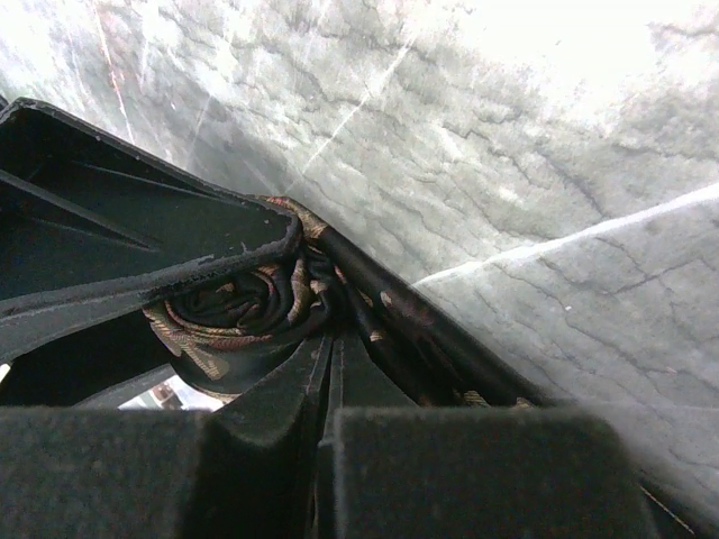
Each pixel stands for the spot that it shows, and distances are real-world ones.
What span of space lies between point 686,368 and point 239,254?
9.7 centimetres

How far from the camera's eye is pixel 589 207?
0.073m

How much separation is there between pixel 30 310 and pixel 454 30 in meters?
0.103

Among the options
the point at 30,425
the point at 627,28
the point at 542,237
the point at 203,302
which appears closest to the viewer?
the point at 30,425

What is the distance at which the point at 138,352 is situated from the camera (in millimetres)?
154

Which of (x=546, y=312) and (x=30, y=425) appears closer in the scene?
(x=30, y=425)

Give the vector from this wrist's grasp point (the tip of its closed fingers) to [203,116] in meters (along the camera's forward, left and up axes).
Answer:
(0.001, 0.041, 0.065)

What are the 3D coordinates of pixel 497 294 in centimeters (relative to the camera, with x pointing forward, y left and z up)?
(9.9, -2.8, -0.5)

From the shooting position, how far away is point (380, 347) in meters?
0.125

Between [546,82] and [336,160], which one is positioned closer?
[546,82]

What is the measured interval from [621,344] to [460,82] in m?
0.052

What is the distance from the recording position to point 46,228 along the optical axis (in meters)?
0.125

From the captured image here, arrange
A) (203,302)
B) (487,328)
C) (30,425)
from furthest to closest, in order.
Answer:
(203,302)
(487,328)
(30,425)

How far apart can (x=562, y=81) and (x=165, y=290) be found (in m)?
0.098

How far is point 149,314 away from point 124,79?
104 mm

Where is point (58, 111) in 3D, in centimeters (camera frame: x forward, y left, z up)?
(12.9, 8.1, 4.2)

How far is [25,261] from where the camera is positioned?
119 millimetres

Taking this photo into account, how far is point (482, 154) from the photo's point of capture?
0.082 m

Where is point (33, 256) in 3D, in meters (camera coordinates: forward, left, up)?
(0.120, 0.082, 0.003)

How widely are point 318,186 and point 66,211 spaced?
0.064 metres

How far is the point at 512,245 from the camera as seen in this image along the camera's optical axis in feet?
0.290

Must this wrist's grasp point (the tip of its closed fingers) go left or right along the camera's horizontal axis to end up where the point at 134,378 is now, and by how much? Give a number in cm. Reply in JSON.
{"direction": "left", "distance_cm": 6.3}

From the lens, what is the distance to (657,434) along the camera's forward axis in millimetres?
89

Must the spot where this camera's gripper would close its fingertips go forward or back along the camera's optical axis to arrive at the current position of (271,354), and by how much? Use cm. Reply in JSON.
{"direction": "back", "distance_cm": 2.2}

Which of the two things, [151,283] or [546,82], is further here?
[151,283]

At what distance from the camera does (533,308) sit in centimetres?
9.4

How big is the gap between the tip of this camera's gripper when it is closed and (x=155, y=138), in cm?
11.2
